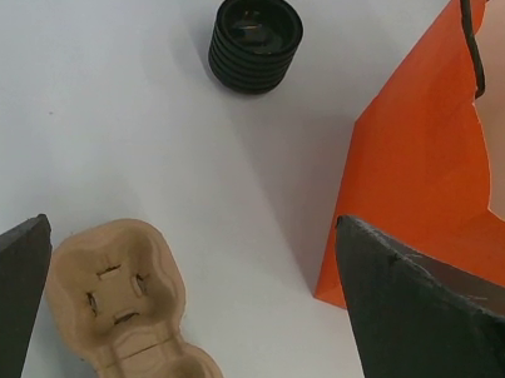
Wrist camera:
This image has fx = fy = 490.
Input: Which appears later when sweeping across the photo from right to left, the black bag handle or the black cup?
A) the black cup
B) the black bag handle
Output: A
Input: For someone facing the camera, would it be right to tell them the black bag handle is on their right compared to the black cup?
A) yes
B) no
Output: B
Input: If the camera fired its flash, would the black bag handle catch more of that light than the black cup?
A) yes
B) no
Output: A
